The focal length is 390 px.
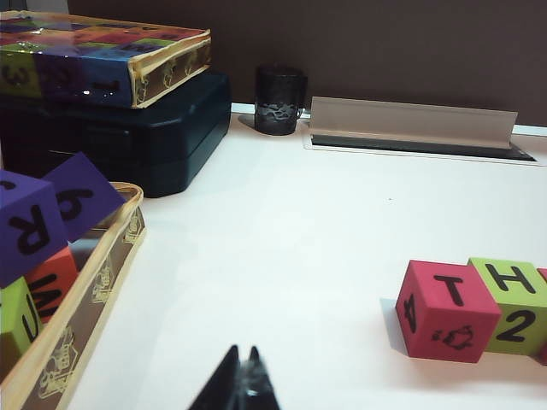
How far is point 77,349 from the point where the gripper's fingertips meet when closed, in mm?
207

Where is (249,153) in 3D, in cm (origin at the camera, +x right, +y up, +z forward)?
(-4.7, 8.0, 58.5)

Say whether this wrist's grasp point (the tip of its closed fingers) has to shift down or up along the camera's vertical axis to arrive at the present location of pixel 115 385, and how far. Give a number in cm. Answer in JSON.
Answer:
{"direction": "down", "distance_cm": 7.6}

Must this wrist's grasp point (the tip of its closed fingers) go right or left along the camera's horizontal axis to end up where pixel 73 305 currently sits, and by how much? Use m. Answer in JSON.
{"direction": "left", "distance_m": 0.119}

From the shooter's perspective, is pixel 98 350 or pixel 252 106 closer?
pixel 98 350

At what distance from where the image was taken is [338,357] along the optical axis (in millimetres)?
278

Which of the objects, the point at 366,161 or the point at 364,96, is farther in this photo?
the point at 364,96

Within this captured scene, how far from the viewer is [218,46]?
0.67 metres

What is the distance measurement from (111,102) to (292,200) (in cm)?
22.9

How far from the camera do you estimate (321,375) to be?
0.26 metres

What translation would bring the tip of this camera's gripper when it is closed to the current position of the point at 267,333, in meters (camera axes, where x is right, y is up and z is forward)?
(0.000, -0.058, 0.196)

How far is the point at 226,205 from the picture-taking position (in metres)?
0.45

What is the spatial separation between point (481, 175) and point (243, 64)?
432 mm

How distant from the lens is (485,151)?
2.187 feet

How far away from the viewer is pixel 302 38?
659 millimetres

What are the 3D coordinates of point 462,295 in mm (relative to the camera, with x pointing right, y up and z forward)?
(126, -62, 270)

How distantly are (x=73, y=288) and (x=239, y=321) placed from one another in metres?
0.12

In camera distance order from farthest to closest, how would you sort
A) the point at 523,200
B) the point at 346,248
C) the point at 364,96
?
the point at 364,96
the point at 523,200
the point at 346,248

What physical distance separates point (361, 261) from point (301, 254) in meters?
0.06

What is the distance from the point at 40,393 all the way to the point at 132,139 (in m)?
0.26

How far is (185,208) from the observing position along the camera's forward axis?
0.43 meters

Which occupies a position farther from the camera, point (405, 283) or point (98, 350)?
point (405, 283)

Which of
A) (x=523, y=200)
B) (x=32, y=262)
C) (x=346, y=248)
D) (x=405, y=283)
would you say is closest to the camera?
(x=32, y=262)

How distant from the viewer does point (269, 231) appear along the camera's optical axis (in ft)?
1.34

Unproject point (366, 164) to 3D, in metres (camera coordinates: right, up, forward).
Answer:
(0.128, 0.063, 0.583)

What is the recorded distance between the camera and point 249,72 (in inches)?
27.31

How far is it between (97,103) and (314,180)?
274 millimetres
